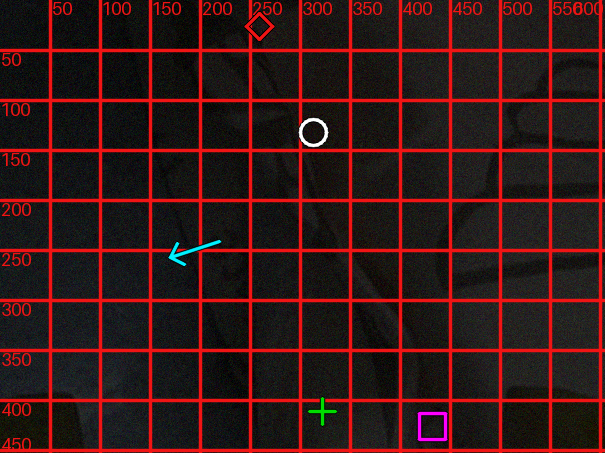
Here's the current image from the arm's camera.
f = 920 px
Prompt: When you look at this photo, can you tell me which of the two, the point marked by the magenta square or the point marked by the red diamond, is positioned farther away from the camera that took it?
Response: The point marked by the magenta square.

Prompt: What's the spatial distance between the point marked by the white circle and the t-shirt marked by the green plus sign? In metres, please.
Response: 0.040 m.

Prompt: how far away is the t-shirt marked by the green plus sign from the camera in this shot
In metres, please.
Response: 0.137 m.

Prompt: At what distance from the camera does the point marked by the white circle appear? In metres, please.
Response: 0.129 m.

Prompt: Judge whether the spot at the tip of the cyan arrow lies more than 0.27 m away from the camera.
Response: No.

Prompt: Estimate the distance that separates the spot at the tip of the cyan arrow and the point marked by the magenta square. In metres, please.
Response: 0.049 m.

